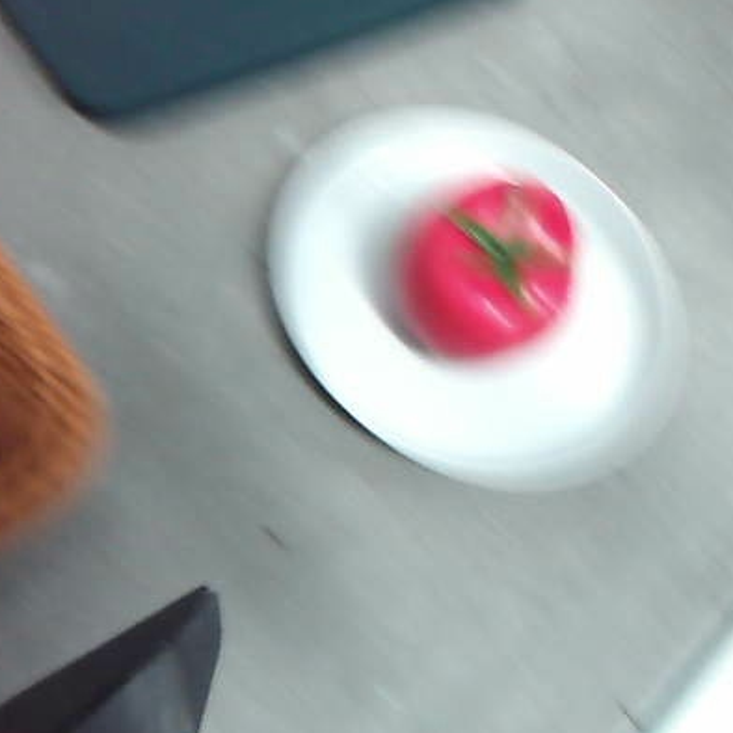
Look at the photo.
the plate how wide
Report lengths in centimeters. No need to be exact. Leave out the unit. 21
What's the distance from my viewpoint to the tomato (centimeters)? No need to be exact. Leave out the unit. 35
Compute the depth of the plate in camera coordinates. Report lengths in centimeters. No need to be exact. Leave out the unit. 39
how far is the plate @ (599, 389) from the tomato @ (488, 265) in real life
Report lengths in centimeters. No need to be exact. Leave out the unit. 8
